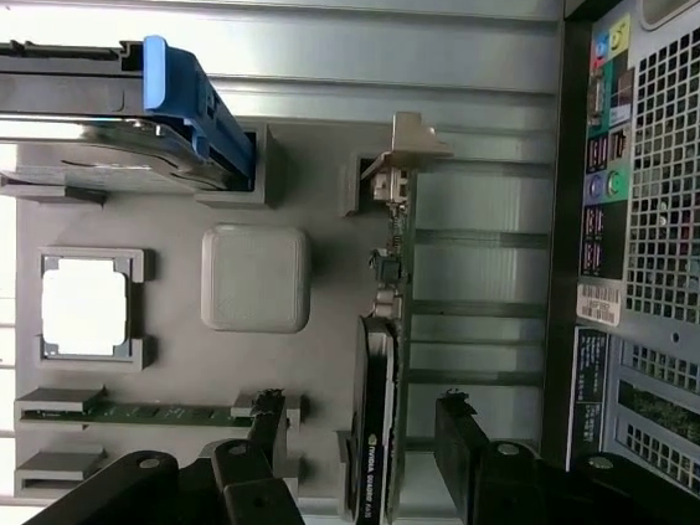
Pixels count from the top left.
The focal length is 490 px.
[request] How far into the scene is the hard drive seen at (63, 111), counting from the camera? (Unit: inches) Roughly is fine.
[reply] Looks like 5 in.
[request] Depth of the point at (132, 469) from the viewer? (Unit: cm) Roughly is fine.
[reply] Looks like 9 cm.
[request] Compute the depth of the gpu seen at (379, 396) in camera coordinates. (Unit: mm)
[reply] Somewhere near 197 mm.
